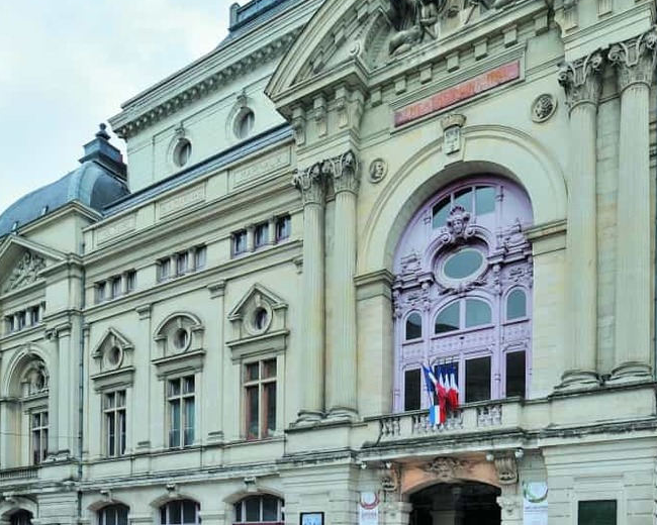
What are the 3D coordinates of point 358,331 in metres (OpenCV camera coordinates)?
(0.88, 2.02, 26.46)

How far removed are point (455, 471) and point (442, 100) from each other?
1024cm

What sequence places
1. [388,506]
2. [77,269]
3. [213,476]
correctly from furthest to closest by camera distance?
[77,269], [213,476], [388,506]

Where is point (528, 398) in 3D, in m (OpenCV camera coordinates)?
(4.95, 3.37, 22.18)

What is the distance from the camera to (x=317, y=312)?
26.9 m

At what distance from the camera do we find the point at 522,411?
70.9 feet

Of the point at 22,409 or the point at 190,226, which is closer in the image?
the point at 190,226

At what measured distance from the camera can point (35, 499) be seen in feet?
126

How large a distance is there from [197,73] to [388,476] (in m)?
22.8

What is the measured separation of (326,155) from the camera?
27.6 metres

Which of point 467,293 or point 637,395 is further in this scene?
point 467,293

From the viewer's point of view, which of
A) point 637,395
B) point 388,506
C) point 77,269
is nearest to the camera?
point 637,395

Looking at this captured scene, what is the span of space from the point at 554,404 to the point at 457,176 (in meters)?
7.48

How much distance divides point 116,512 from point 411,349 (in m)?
15.6

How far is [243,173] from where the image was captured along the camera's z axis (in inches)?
1252

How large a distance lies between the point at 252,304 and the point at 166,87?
51.7 feet

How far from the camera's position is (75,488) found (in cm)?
3600

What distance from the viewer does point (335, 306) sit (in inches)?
1050

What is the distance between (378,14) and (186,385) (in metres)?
14.8

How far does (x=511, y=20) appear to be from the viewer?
77.3 ft

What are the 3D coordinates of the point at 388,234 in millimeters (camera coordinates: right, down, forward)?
(1760, -814, 26229)

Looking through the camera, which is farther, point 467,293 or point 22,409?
point 22,409

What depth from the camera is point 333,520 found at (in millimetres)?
24902
